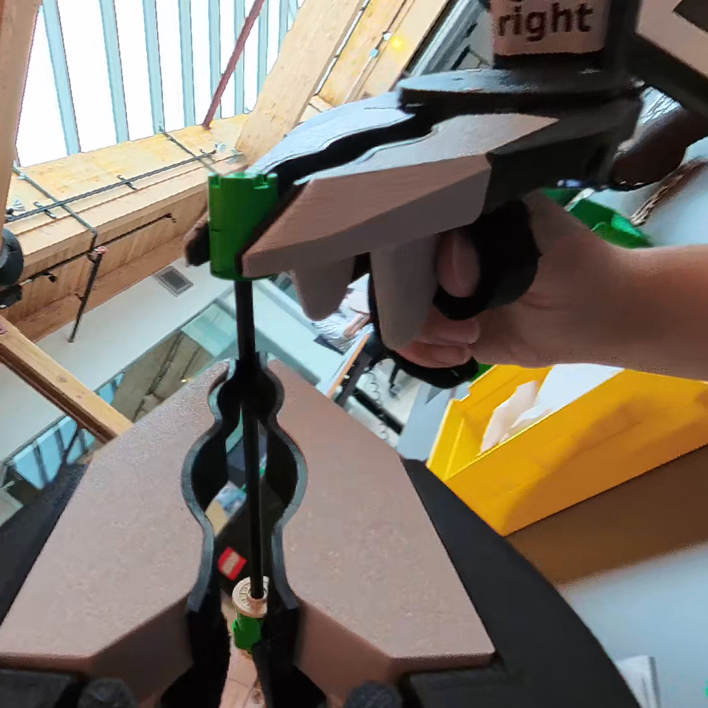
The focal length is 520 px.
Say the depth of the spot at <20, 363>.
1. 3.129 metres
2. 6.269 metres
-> 1. 3.129 metres
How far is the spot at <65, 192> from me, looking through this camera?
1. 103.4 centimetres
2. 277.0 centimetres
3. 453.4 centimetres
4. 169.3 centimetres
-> 3. 453.4 centimetres
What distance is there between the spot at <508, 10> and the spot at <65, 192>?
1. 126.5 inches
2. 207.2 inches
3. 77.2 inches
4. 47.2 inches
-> 2. 207.2 inches
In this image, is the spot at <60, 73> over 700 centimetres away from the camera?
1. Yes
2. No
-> 2. No
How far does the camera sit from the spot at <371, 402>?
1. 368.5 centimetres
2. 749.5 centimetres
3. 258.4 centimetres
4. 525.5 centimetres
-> 1. 368.5 centimetres
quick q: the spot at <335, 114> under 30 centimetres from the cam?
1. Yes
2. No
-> 1. Yes
